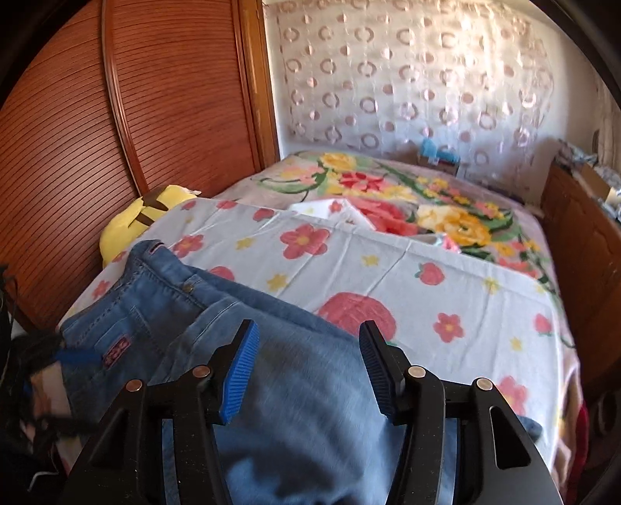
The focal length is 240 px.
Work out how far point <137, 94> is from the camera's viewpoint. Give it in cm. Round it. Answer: 61 centimetres.
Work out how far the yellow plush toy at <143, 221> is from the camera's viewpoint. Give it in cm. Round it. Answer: 63 centimetres.
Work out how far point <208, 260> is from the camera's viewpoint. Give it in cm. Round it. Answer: 29 centimetres.
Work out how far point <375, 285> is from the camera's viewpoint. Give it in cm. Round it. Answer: 25 centimetres.
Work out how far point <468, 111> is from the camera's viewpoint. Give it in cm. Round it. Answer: 129 centimetres.
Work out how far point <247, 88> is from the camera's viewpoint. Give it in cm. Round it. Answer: 108 centimetres.
